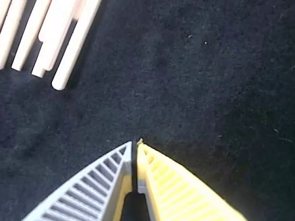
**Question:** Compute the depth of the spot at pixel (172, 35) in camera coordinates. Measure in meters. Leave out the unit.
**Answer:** 0.148

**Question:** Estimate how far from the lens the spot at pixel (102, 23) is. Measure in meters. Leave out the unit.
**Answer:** 0.156

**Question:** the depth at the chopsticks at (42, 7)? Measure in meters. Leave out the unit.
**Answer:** 0.160

